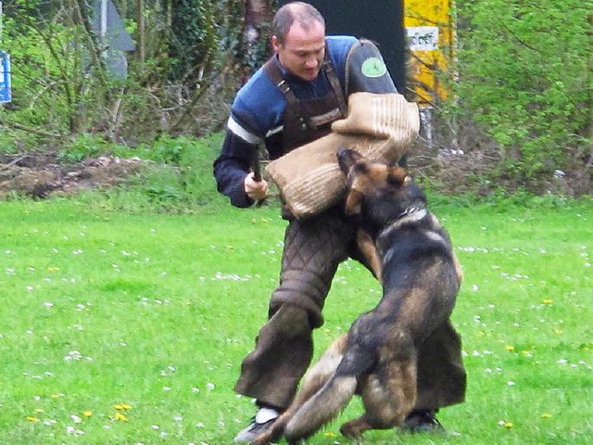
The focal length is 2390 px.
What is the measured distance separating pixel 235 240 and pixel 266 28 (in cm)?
1019

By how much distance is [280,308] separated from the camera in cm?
1131

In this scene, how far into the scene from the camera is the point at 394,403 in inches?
408

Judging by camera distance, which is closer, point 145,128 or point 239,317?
point 239,317

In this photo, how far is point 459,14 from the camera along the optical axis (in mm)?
35344

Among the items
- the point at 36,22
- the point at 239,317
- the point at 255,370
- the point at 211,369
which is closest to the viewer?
the point at 255,370

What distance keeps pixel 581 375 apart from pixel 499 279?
24.3 ft

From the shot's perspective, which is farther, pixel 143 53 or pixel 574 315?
pixel 143 53

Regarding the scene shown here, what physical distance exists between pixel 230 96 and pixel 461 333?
74.4ft

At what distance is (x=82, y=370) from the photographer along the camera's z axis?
14.8 m

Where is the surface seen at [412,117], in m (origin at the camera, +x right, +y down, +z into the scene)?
(0.53, -0.48, 10.95)

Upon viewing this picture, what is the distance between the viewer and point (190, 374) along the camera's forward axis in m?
14.8

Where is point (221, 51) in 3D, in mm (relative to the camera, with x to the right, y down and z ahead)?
(-1275, -2922, 40906)

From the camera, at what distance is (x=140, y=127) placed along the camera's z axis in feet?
128

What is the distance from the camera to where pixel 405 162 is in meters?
13.3

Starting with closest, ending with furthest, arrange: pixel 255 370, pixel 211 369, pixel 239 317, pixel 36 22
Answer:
pixel 255 370, pixel 211 369, pixel 239 317, pixel 36 22

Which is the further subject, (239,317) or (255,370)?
(239,317)

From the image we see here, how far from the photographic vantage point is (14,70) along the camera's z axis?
3766 centimetres

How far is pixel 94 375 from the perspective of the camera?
1458 centimetres

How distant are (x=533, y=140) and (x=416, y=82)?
3.51 m

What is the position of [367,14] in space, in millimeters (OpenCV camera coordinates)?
(455, -1336, 15367)

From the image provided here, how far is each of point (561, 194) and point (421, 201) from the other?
2412cm

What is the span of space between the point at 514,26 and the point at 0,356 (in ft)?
61.5
